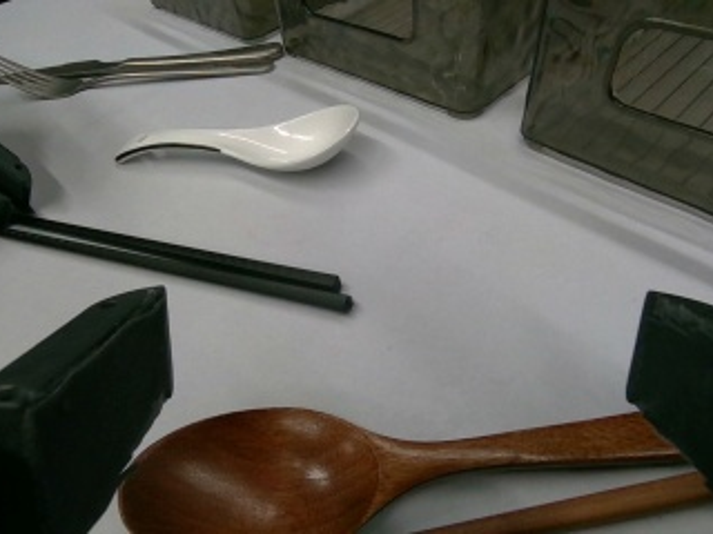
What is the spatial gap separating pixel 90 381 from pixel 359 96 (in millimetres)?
234

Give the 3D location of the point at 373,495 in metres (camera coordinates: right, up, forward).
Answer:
(0.004, -0.057, 0.120)

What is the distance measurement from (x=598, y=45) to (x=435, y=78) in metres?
0.083

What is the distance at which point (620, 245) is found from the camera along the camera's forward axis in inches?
7.03

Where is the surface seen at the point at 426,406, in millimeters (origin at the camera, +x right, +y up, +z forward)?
(21, -42, 146)

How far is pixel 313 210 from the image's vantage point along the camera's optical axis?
0.210 metres

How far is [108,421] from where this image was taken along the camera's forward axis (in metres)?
0.068

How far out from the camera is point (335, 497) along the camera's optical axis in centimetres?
12.2

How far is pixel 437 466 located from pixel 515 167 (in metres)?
0.139

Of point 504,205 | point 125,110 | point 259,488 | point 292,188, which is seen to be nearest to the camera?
point 259,488

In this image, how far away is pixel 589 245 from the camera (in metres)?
0.180

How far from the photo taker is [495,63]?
0.232m

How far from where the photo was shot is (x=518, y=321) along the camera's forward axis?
16.2 centimetres

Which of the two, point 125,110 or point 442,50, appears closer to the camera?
point 442,50

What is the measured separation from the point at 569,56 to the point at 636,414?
0.130 meters

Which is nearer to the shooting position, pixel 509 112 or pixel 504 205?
pixel 504 205

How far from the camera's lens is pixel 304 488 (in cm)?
12.5

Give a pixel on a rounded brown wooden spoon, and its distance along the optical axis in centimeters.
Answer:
[324, 468], 12.7 centimeters
